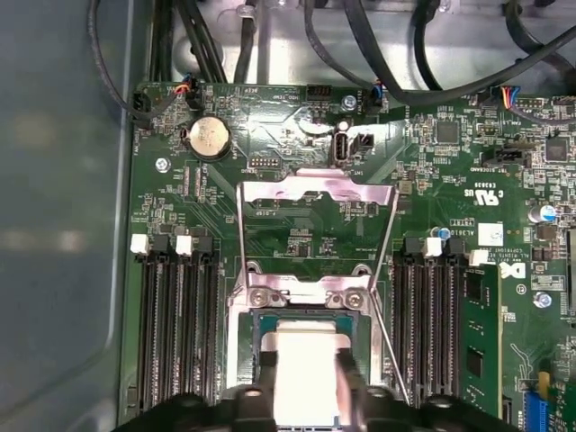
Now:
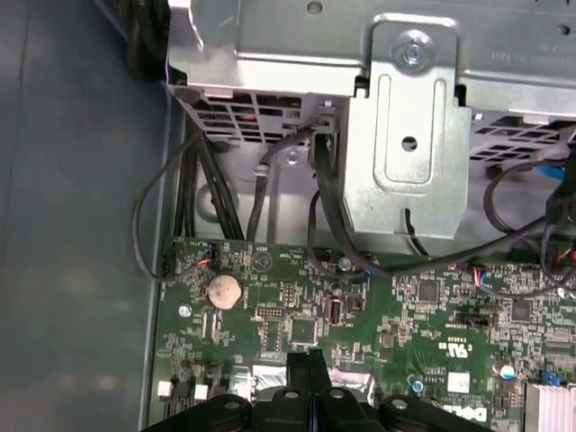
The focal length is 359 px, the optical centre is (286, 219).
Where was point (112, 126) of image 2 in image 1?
out of view
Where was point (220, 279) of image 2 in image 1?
[202, 121]
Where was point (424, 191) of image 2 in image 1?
out of view
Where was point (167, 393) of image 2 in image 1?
[144, 251]
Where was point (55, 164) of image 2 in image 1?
out of view
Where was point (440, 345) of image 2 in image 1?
[466, 192]
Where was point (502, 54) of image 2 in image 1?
out of view
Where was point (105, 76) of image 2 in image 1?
out of view
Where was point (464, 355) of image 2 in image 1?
[495, 202]
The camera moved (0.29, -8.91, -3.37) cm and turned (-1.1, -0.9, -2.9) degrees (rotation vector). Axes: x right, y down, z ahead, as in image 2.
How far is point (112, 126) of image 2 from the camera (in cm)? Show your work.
Same point in image 1: out of view, so can't triangulate
Estimated depth ≈ 14.9 cm
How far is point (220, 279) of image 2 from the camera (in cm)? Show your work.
Same point in image 1: (202, 121)
Lens distortion: small
Corrected for the turn = (202, 121) rotated by (1.1, 0.9, 2.9) degrees = (213, 110)
Parallax in y = 110 - 279 = -169 px
Pixels from centre = 110 - 219 = -109 px
Depth = (focal length × move down - pixels from centre × move ahead) / parallax = (359 × (-8.91) - (-109) × (-3.37)) / (-169) = (-3198.69 - 367.33) / (-169) = -3566.02 / (-169) = 21.1 cm
